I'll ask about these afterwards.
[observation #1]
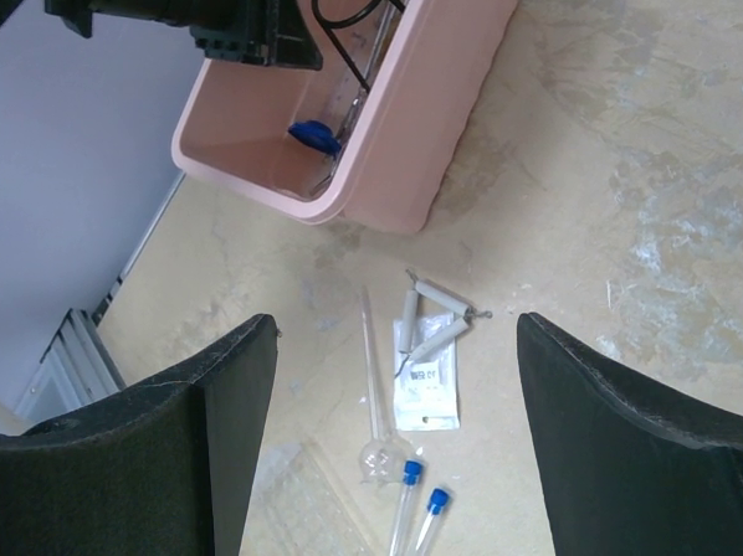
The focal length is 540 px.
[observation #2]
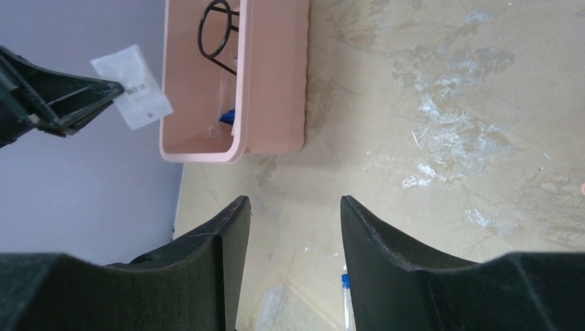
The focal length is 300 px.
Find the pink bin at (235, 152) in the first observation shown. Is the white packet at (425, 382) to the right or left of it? Right
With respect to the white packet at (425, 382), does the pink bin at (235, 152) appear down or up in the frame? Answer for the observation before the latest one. Up
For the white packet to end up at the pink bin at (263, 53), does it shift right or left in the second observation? Right
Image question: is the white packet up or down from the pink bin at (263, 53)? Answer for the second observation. Down
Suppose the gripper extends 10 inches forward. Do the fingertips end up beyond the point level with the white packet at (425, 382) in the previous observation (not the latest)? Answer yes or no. Yes
